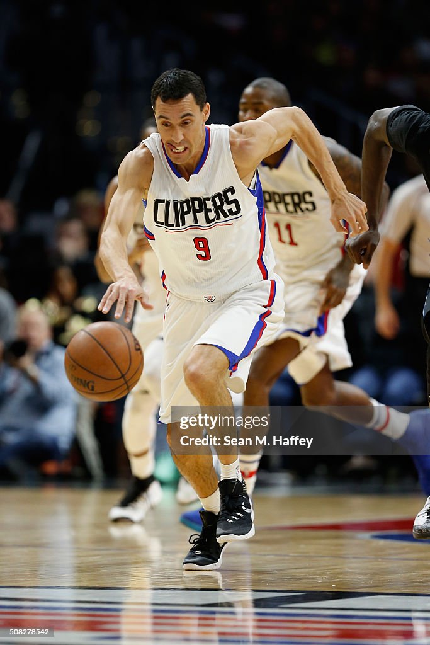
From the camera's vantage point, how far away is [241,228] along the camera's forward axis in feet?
30.7

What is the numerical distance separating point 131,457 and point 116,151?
14.1m

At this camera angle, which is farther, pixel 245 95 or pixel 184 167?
pixel 245 95

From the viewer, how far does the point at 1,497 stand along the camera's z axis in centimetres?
1761

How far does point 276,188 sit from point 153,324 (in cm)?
159

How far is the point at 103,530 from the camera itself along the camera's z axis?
1263 cm

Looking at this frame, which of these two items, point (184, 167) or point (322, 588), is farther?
point (184, 167)

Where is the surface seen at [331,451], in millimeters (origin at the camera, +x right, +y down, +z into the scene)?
(1053, 1170, 19672)

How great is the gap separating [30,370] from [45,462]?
1.64m

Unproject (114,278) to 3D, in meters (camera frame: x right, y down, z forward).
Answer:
(-0.40, -0.18, 8.60)

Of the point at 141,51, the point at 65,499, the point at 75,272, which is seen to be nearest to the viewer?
the point at 65,499

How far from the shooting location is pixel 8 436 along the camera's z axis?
20.5 meters

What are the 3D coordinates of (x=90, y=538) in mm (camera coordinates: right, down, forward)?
(-661, 1152, 11594)

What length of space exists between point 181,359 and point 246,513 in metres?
0.88

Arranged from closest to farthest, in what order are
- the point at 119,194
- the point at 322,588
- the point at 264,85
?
the point at 322,588, the point at 119,194, the point at 264,85

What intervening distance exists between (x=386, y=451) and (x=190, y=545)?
8.61 m

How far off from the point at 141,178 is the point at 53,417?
1110 cm

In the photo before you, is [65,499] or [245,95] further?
[65,499]

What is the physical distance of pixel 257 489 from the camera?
63.7 feet

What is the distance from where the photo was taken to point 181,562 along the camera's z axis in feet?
31.0

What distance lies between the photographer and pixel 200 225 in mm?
9211

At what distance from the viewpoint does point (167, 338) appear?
9586 millimetres

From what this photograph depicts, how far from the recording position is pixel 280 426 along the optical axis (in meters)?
19.9
